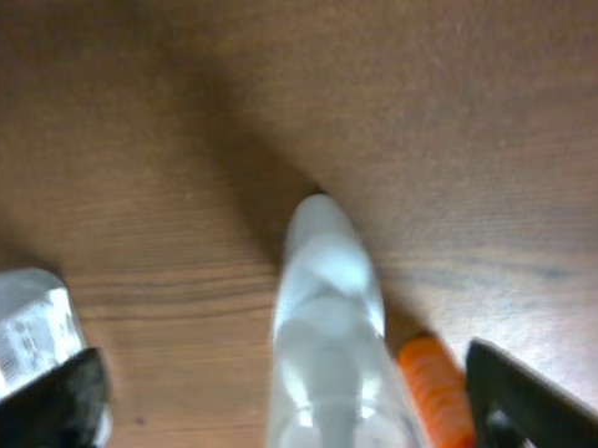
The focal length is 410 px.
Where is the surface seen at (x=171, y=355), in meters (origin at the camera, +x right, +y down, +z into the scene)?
(-0.073, 0.075, 0.225)

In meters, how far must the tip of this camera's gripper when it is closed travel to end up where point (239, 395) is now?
0.152

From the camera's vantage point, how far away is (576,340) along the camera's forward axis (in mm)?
221

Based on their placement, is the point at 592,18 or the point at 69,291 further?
the point at 69,291

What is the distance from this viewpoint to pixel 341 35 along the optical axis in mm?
190

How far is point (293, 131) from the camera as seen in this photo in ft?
0.652

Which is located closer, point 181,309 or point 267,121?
point 267,121

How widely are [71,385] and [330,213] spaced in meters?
0.142

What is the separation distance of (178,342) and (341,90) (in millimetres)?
160

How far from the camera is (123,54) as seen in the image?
191mm

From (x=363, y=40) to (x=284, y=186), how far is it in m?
0.078

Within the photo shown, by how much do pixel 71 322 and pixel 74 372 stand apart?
0.150 metres

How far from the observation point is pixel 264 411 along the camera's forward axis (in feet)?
0.760

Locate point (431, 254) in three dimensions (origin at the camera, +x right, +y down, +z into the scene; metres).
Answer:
(0.067, 0.016, 0.212)

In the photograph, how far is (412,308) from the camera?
0.715ft

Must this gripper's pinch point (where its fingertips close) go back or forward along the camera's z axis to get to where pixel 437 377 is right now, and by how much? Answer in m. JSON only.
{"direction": "forward", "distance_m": 0.093}

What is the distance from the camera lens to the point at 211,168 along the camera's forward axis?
0.665ft

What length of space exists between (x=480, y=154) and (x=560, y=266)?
7.2 centimetres

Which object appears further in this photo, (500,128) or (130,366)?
(130,366)

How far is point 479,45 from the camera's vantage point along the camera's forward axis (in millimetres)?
191

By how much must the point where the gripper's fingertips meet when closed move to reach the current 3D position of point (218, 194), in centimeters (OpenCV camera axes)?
(-3.4, -5.0, 11.1)

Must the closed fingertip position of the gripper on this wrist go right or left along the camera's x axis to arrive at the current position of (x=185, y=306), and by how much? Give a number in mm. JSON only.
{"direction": "left", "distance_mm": 56}

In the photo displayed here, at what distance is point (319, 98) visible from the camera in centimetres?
19.6

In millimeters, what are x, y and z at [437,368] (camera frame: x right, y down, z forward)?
(65, 68, 195)

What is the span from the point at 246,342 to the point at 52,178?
13.6cm
